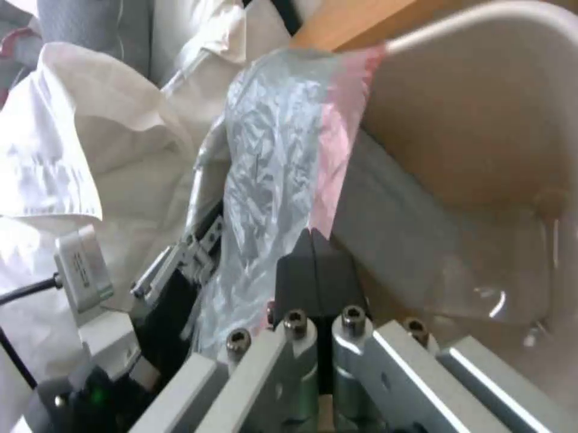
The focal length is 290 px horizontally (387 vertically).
Of pixel (149, 142) and pixel (218, 102), which is a longer way from the camera?
Answer: Pixel (218, 102).
Please compute the straight-line distance between pixel (126, 110) and pixel (218, 102). Don't use digits.
Answer: Eight inches.
Along the viewing direction, how far away is pixel (192, 125)? Don't use digits.
Answer: Twenty-one inches.
how far away is pixel (126, 110) from the camera in this shot
Don't use digits.
Answer: Fifteen inches.
Along the viewing direction, how far away is pixel (67, 64)? Don't use digits.
Answer: Thirteen inches.
